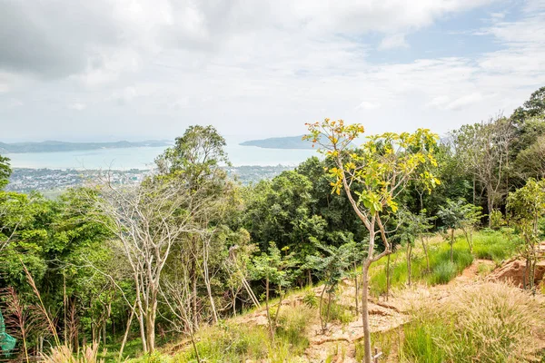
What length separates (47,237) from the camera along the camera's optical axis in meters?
10.2

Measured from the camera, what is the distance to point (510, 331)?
116 inches

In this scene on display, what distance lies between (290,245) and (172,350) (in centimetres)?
887

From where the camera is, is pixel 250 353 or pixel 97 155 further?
pixel 97 155

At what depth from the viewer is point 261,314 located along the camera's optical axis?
642cm

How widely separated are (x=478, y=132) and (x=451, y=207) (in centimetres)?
1273

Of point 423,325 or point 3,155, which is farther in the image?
point 3,155

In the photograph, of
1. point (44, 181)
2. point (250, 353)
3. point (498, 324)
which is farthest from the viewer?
point (44, 181)

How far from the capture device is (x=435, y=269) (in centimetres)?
674

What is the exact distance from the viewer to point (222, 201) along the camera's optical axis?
1137 centimetres

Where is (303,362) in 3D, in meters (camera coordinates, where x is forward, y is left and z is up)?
(3.46, -0.37, -2.15)

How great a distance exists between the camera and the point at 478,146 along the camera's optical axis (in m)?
16.6

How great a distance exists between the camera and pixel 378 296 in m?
6.09

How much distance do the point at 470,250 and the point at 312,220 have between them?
6.76 metres

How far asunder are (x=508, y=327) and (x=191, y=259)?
395 inches

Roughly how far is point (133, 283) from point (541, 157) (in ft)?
62.8

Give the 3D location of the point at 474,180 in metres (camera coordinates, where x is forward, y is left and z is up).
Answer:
(16.81, -11.63, 0.08)

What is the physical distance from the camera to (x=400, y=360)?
3.27m

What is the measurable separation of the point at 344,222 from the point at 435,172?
20.8 ft

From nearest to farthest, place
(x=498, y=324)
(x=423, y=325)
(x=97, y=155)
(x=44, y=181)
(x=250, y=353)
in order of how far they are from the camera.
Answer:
(x=498, y=324) → (x=423, y=325) → (x=250, y=353) → (x=97, y=155) → (x=44, y=181)

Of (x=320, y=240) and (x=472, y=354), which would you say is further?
(x=320, y=240)

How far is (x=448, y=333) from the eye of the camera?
3361mm

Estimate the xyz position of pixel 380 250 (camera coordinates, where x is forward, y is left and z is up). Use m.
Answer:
(13.02, -4.80, -3.10)
